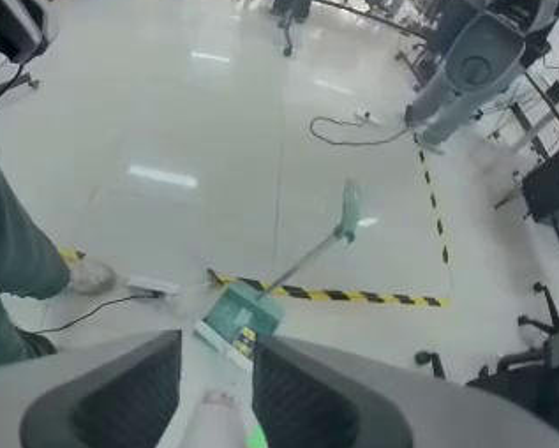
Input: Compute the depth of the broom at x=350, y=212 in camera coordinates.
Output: about 17.2 inches
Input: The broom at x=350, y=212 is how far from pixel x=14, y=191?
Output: about 53.2 inches
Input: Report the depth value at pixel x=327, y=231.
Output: about 48.6 inches
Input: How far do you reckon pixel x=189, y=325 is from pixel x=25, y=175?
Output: about 40.9 inches
